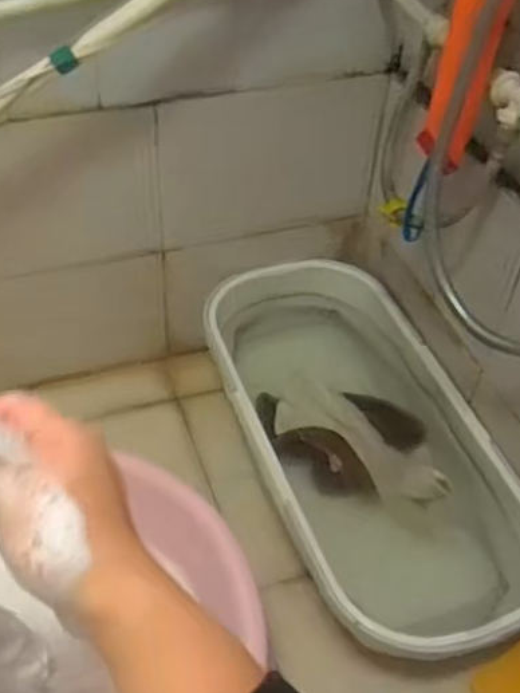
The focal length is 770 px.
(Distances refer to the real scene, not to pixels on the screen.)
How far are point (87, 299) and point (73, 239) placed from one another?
9.5 centimetres

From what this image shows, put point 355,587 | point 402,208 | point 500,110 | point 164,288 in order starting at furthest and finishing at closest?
point 164,288
point 355,587
point 402,208
point 500,110

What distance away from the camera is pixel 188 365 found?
1.069 metres

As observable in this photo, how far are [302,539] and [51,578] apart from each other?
0.476 m

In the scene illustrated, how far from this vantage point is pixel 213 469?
100.4cm

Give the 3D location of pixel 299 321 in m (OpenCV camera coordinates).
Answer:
(0.052, -0.033, 1.015)

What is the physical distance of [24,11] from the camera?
72.4cm

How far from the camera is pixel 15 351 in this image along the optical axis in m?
1.055

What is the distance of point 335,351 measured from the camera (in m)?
1.010

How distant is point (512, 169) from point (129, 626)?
614mm

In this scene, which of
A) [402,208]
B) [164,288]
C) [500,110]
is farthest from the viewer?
[164,288]

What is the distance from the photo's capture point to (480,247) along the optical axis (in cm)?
79.7

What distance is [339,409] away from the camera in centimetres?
96.1

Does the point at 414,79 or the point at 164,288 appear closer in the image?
the point at 414,79

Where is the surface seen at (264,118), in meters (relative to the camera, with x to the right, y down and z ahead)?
(0.005, -0.266, 0.902)

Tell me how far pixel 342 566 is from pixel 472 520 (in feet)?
0.524

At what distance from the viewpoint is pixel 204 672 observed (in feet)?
1.066

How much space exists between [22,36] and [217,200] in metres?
0.291

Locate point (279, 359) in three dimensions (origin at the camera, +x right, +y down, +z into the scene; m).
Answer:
(0.026, 0.018, 1.024)

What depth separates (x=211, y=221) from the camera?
951 millimetres

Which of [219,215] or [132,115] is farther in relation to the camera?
[219,215]

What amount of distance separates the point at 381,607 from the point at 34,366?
56.6cm

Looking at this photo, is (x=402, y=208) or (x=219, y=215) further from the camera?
(x=219, y=215)
